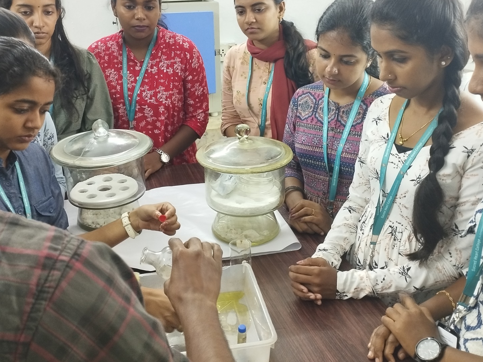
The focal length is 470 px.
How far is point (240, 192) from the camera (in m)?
1.47
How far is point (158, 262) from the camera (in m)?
1.15
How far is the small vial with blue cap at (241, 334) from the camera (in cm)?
103.0
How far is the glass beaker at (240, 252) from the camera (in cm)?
127.5
